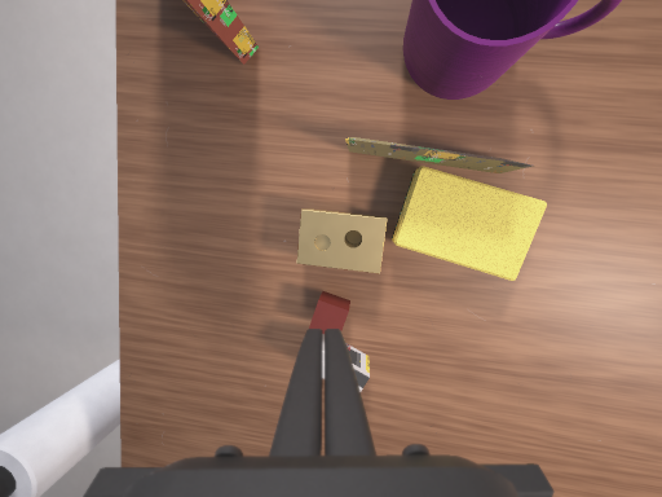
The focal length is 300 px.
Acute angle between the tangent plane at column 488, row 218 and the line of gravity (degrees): 90
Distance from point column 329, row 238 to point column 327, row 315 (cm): 7
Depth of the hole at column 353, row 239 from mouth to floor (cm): 3
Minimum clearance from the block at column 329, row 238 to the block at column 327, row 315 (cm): 3
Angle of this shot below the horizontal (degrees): 79
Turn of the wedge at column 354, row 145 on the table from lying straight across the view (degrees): 9
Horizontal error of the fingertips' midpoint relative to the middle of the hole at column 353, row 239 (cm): 2
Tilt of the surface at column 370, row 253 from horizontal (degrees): 0
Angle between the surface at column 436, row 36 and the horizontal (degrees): 90
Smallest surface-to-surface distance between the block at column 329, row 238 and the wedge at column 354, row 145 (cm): 5
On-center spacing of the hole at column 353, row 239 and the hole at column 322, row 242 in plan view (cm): 3
